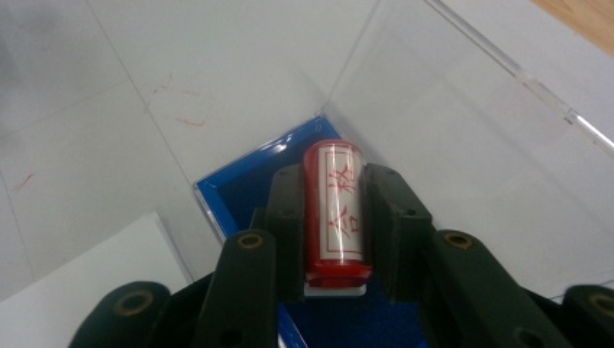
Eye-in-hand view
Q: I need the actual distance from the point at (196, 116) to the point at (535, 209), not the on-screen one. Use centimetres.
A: 21.5 cm
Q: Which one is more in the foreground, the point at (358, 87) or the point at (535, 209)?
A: the point at (535, 209)
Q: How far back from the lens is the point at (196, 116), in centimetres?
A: 20.7 cm
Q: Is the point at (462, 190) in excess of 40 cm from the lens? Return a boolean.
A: false
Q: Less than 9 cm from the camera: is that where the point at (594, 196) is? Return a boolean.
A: false
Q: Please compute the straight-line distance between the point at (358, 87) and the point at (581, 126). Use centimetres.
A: 14.9 cm
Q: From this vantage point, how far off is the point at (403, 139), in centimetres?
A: 20.1 cm
